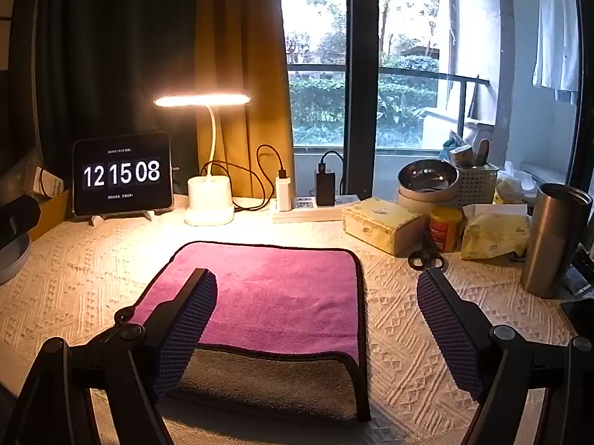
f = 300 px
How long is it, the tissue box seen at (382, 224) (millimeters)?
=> 145 mm.
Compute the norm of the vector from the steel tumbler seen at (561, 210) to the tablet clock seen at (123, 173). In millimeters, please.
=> 796 mm.
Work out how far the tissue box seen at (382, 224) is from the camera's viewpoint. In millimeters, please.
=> 479 mm.
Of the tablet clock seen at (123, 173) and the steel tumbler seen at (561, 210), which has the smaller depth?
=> The steel tumbler.
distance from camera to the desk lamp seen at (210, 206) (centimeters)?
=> 61 cm.
